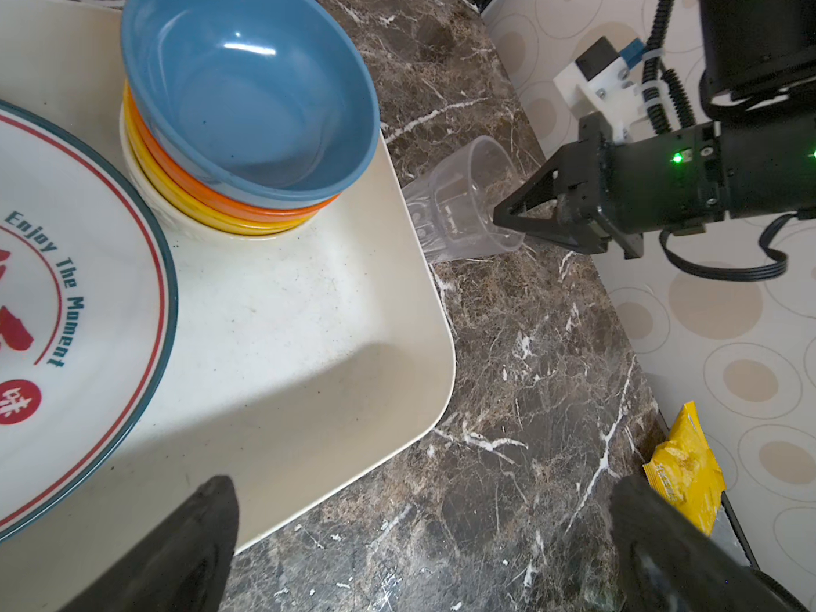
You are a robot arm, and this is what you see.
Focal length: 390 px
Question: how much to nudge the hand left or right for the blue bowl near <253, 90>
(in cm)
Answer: Probably 9.4 centimeters left.

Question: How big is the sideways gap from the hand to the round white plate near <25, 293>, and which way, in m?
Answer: 0.194 meters left to line up with the round white plate near <25, 293>.

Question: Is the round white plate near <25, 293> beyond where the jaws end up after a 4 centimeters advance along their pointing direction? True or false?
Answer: True.

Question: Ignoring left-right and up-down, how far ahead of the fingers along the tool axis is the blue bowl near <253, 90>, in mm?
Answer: Approximately 181 millimeters.

